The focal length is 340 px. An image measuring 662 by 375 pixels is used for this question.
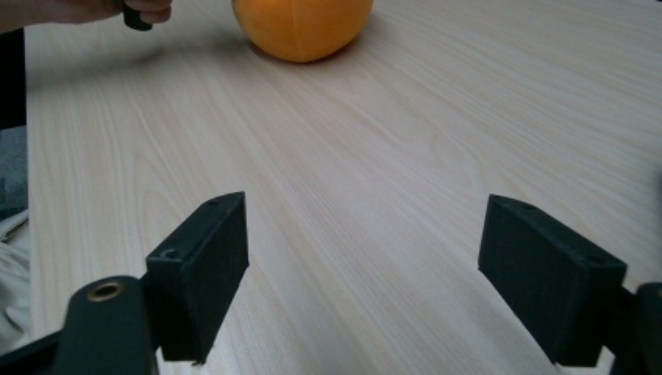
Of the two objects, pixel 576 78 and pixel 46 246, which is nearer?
pixel 46 246

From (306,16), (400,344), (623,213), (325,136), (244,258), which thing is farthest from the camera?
(306,16)

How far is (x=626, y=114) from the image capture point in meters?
0.24

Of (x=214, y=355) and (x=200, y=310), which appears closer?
(x=200, y=310)

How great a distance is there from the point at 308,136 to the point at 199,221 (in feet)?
0.56

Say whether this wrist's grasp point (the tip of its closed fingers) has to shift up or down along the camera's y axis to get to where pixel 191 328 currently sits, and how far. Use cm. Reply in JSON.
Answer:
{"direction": "down", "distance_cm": 2.2}

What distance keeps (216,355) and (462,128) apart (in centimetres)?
20.5

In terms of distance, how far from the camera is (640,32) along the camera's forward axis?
321mm

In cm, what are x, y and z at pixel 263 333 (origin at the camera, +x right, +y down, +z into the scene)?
(-3.0, 6.6, 15.2)

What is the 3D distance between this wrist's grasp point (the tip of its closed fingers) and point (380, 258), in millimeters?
71

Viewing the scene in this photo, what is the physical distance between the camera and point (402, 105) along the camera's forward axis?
0.859ft

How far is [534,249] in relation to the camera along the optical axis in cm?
7.9

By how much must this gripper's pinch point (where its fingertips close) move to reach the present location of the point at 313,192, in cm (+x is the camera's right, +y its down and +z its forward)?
(-2.0, -0.3, 9.5)

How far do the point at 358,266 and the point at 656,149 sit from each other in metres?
0.21

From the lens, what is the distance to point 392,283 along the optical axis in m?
0.16

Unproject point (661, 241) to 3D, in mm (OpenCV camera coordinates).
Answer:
(167, 27, 171)

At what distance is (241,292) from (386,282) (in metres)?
0.07

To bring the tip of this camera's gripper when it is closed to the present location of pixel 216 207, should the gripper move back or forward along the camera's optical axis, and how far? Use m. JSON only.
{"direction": "back", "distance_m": 0.025}

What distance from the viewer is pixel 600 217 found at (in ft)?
0.60

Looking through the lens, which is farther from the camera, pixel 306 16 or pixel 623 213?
pixel 306 16

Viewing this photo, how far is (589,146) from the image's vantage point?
22.1 cm

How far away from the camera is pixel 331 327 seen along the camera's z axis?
0.15 meters

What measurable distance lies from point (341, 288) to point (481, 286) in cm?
6.7

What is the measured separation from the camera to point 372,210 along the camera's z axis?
195 mm

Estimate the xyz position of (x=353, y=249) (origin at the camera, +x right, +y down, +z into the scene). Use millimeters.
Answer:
(12, 33, 179)

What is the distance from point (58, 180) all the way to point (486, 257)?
0.864 ft

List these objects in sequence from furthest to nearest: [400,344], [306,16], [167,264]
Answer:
[306,16], [400,344], [167,264]
